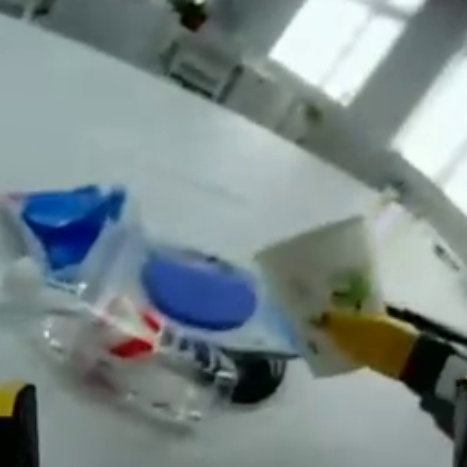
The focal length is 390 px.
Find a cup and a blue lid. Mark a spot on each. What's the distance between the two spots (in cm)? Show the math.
Cup: pixel (320, 270), depth ~ 20.1 cm
Blue lid: pixel (203, 292), depth ~ 35.3 cm
Gap across the image ~ 8.4 cm
Depth gap = 35.3 - 20.1 = 15.2 cm
Distance = sqrt(gap across the image**2 + depth gap**2) = sqrt(8.4**2 + 15.2**2) = 17.4 cm
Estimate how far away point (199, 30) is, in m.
2.919
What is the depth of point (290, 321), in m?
0.213
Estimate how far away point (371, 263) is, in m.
0.204
